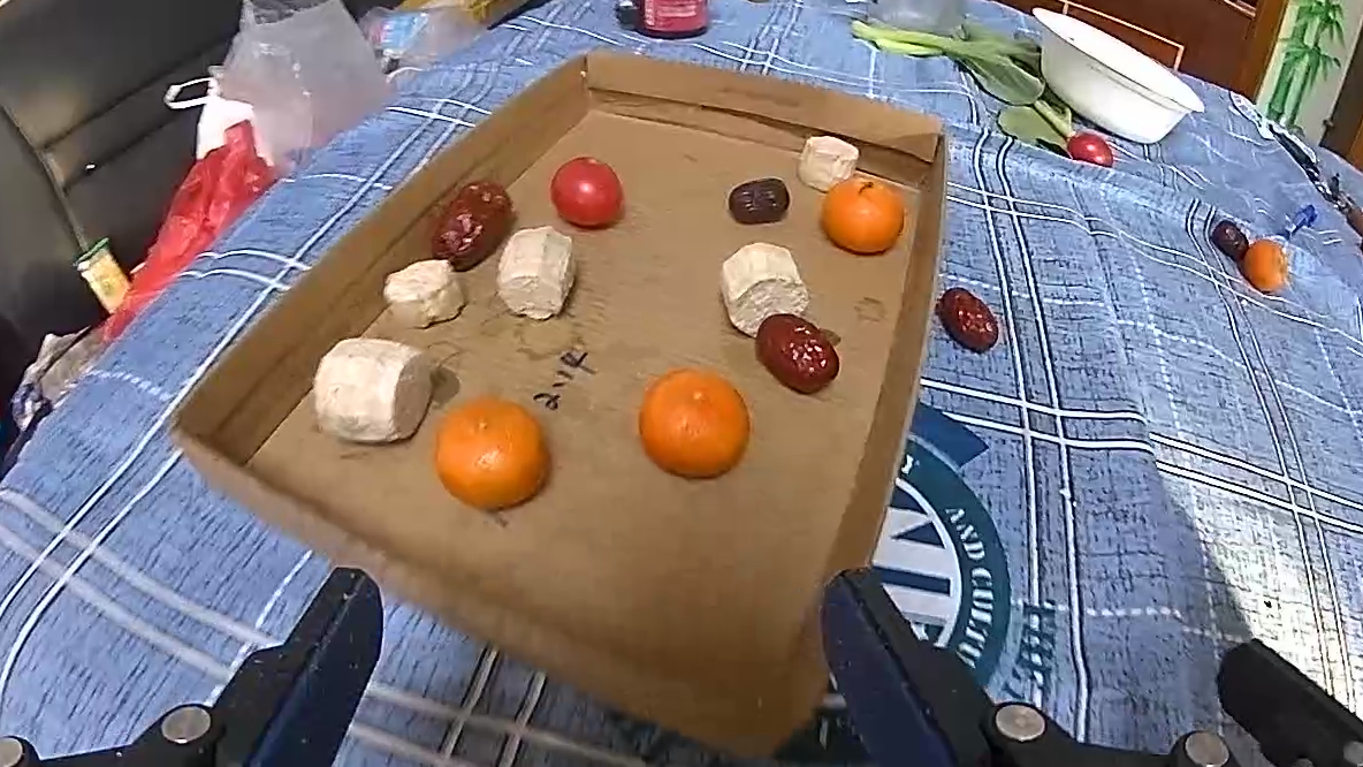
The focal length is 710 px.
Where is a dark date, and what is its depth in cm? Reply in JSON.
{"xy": [794, 351], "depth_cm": 23.5}
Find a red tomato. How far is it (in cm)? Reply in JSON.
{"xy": [584, 190], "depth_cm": 29.4}
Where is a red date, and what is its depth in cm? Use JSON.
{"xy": [967, 320], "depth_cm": 25.2}
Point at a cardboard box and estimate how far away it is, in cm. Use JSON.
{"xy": [667, 595], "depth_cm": 19.4}
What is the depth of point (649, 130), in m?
0.373
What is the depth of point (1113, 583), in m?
0.184
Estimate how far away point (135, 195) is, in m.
0.843
